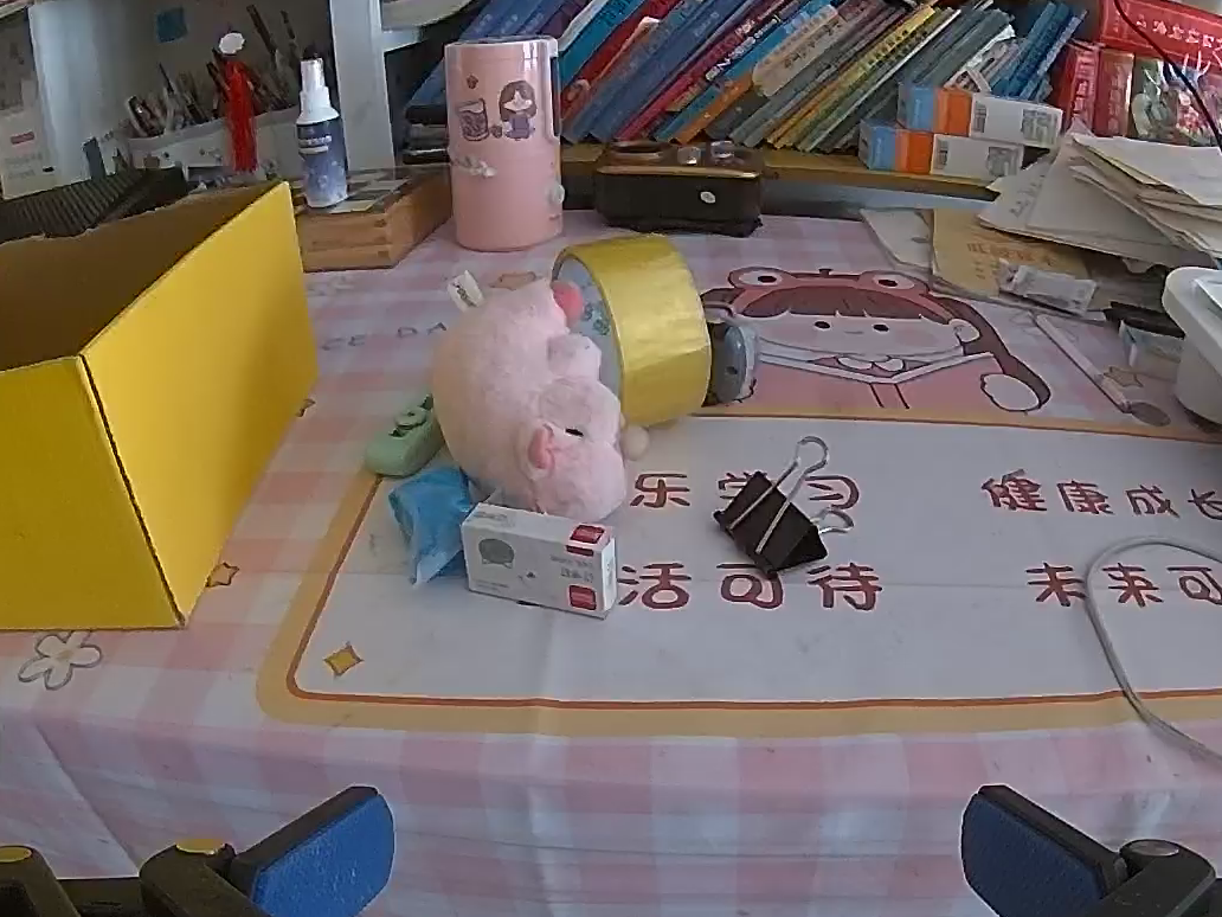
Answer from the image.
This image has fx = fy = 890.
Keeping the pink plush pig visible while masking the black binder clip, from which side of the image should a card slide in: left or right?
A. right B. left
A.
When the pink cylinder near (503, 139) is pulled away from the black binder clip, which side of the pink cylinder near (503, 139) goes first, left or right?
A. right B. left
B.
If the camera's near clipping plane were pushed steadily outward, which of the pink cylinder near (503, 139) or the black binder clip would get clipped first?
A. the pink cylinder B. the black binder clip
B.
If this photo were turned upside down, which would then appear lower in it: the pink cylinder near (503, 139) or the pink plush pig?
A. the pink cylinder B. the pink plush pig
A.
